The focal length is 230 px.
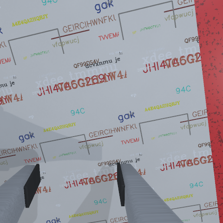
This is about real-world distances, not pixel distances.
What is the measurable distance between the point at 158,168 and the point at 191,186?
0.024 meters

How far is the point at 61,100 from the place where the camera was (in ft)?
0.430

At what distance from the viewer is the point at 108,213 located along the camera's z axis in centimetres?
15.0

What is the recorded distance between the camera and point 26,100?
0.429 feet

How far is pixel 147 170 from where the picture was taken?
14.3 cm

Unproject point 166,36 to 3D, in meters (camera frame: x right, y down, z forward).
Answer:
(0.029, -0.039, 0.124)

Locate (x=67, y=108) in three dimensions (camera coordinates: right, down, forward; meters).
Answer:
(-0.025, -0.002, 0.132)

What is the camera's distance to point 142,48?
0.410 ft

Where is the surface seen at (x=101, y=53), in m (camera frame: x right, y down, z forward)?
(-0.005, -0.031, 0.125)

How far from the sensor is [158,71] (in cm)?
12.8

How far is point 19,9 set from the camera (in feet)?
0.390

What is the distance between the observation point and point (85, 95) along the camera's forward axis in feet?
0.429

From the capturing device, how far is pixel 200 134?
13.8cm

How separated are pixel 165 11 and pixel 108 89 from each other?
49 mm
